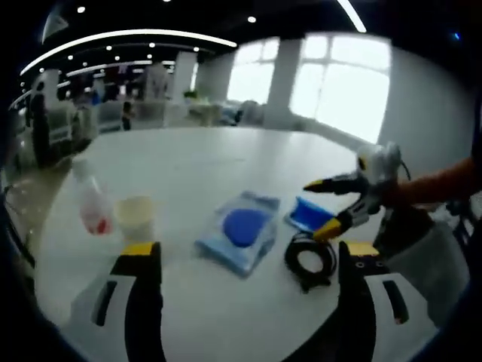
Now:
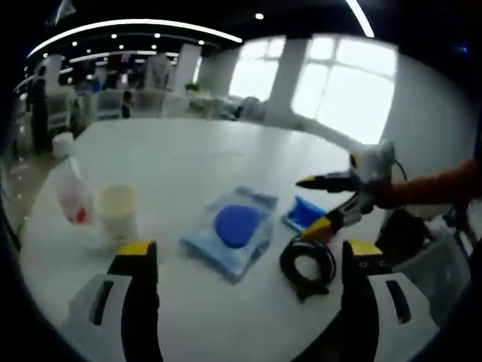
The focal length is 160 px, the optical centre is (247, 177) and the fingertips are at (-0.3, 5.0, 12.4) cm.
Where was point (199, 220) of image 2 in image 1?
[210, 224]
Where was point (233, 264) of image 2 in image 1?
[242, 262]
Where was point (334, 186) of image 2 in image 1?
[341, 188]
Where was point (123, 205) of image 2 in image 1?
[140, 214]
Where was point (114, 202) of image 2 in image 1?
[132, 212]
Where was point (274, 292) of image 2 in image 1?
[279, 285]
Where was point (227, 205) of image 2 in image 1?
[233, 209]
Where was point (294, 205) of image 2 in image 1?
[296, 205]
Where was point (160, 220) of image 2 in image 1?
[172, 226]
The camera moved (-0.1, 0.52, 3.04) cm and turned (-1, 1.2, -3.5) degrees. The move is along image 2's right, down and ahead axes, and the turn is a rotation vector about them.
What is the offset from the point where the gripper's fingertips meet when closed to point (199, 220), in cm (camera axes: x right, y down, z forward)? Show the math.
Match in image 1: (210, 224)
Lens distortion: small
Corrected for the turn = (210, 224) rotated by (1, -1.2, 3.5) degrees = (204, 219)
Disparity in x = 204 − 199 = 5 px, too small to triangulate
Estimated depth ≈ 26.9 cm
Right of the camera ≈ -8.5 cm
Down from the camera ≈ 7.7 cm
From the fingertips = (right, down, depth) − fingertips = (-8.5, 7.7, 26.9) − (-0.3, 5.0, 12.4) = (-8.2, 2.7, 14.5) cm
Between the fingers? no
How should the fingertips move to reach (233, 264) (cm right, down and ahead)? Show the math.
Match in image 1: (242, 262)
Lens distortion: too large to triangulate
Estimated depth ≈ 21.3 cm
Right of the camera ≈ -2.2 cm
Down from the camera ≈ 13.1 cm
From the fingertips = (right, down, depth) − fingertips = (-2.2, 13.1, 21.3) − (-0.3, 5.0, 12.4) = (-1.9, 8.1, 8.9) cm
Between the fingers? no
